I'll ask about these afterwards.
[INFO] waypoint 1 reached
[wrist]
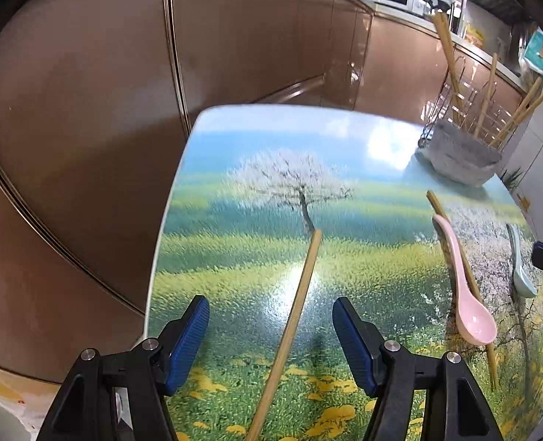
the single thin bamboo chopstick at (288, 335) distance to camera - 13.3 cm.
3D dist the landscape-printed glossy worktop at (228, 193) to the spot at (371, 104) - 130.3 cm.
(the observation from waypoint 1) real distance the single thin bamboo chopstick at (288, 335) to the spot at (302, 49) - 62.6 cm.
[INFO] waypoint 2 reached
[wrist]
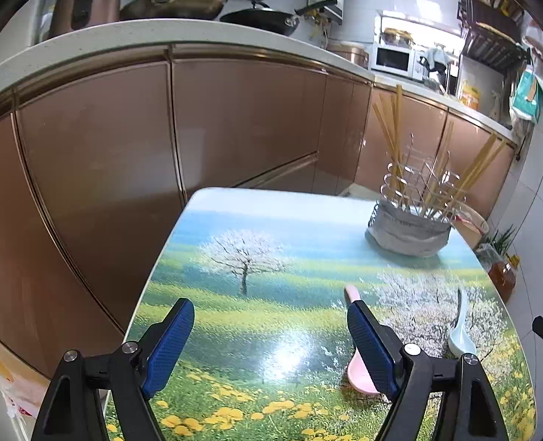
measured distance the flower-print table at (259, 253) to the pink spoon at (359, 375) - 20.7 cm.
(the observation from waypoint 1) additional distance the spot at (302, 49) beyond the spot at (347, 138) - 18.1 cm.
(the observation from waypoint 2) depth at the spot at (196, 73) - 33.5 cm.
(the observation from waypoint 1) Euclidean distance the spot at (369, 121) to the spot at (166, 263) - 36.3 cm.
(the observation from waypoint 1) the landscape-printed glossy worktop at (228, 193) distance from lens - 21.2 cm.
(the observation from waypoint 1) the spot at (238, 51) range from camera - 31.7 cm.
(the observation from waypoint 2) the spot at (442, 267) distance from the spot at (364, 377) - 26.9 cm.
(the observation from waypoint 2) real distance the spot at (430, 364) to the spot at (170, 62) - 45.2 cm.
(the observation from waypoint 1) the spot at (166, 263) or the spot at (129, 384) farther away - The spot at (166, 263).
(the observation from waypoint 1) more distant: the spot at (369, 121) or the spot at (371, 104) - The spot at (371, 104).
